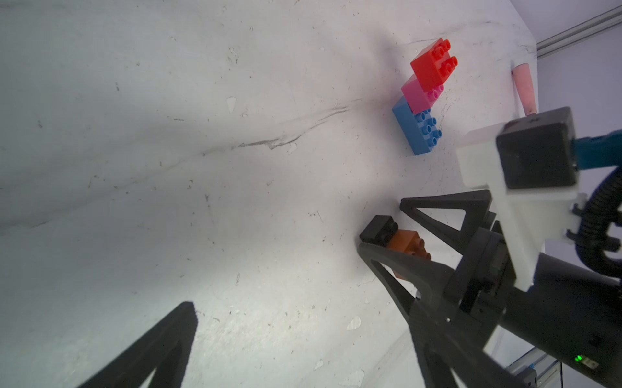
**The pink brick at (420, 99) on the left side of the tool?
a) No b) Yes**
a)

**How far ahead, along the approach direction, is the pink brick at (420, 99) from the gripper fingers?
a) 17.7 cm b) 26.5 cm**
a)

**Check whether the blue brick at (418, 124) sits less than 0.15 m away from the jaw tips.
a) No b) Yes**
a)

